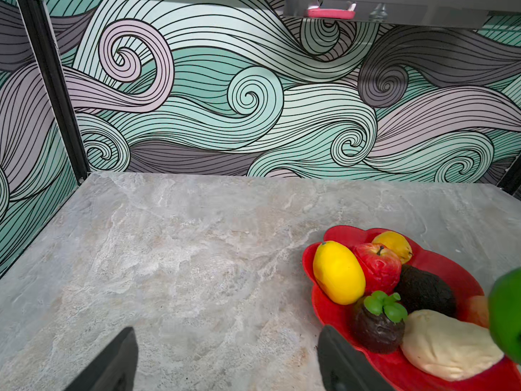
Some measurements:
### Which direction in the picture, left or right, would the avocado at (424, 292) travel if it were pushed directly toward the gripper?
left

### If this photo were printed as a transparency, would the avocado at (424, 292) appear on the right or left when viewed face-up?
right

